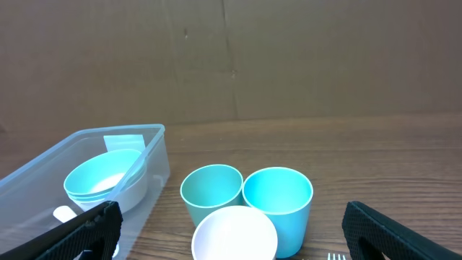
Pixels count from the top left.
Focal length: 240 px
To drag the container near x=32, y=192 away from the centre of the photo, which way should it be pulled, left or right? Left.
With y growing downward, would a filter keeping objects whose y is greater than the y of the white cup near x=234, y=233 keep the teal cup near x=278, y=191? No.
